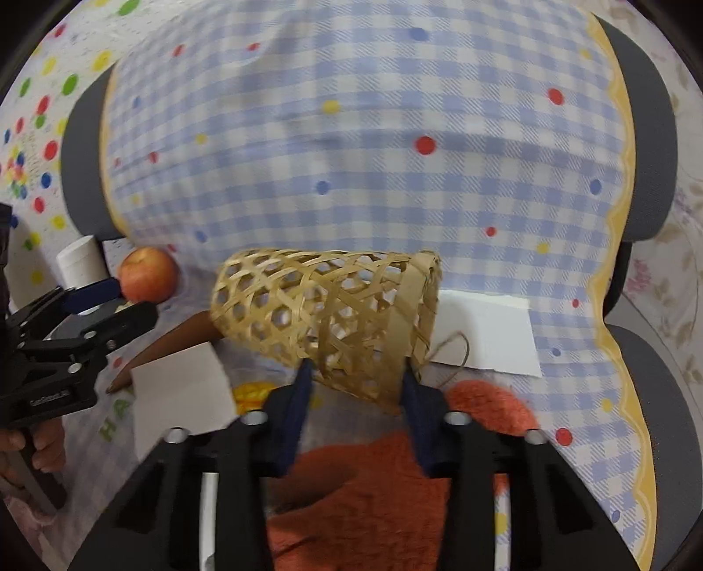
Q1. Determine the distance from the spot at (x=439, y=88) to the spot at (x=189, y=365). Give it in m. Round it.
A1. 0.26 m

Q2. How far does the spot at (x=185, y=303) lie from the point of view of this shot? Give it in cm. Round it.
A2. 27 cm

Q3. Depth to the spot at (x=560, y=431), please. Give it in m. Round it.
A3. 0.13 m

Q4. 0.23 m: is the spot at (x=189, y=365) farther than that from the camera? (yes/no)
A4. No

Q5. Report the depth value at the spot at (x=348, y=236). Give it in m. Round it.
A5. 0.23 m

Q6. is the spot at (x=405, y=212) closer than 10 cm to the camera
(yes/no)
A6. No

